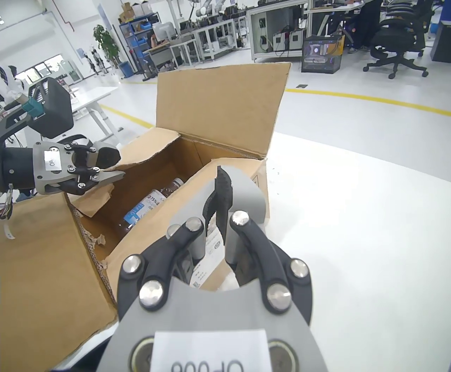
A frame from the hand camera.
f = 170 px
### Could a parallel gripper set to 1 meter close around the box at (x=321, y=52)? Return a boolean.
True

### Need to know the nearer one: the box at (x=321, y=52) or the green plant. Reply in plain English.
The box is closer.

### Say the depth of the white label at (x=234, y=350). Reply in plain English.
I'd estimate 0.04 meters.

